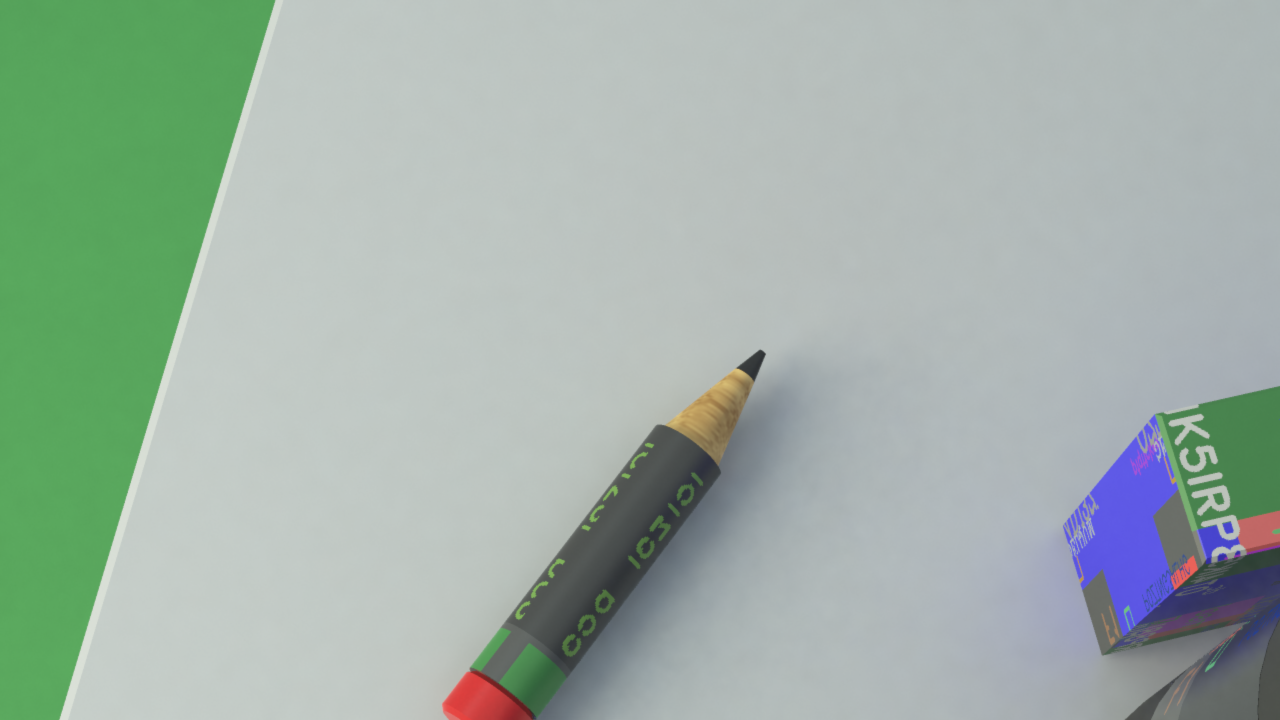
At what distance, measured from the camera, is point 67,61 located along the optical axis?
53.70 inches

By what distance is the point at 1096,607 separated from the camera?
0.47 m

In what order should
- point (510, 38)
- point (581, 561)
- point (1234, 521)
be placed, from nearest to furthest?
1. point (1234, 521)
2. point (581, 561)
3. point (510, 38)

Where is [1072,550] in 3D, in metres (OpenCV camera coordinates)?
(0.084, 0.037, 0.479)

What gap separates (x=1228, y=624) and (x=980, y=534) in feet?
0.17

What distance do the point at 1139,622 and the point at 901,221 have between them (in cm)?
10.1

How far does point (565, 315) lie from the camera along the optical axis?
0.49 meters

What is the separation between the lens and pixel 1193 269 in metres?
0.50

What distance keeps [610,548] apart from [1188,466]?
112 mm

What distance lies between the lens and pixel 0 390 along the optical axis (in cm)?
130.3

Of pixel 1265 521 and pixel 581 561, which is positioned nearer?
pixel 1265 521

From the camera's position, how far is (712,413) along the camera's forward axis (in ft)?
1.55

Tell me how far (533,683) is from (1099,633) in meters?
0.11

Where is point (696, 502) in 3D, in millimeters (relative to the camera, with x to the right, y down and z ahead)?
(11, 27, 472)

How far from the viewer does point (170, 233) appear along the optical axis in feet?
4.38

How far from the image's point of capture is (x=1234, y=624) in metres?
0.48

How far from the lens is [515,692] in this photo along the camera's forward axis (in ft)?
1.49

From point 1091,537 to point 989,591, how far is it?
0.082 feet

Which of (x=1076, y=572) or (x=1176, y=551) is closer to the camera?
(x=1176, y=551)

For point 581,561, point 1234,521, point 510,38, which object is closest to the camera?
point 1234,521

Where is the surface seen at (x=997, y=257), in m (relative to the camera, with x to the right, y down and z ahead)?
(0.072, -0.021, 0.501)

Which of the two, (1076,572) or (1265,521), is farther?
(1076,572)

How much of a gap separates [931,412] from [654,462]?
0.06 m
